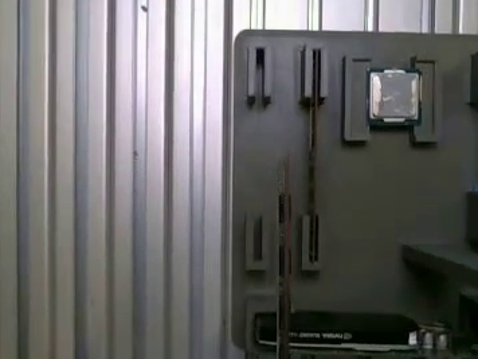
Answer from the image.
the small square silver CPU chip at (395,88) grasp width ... 3.3 cm
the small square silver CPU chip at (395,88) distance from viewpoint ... 34.4 cm
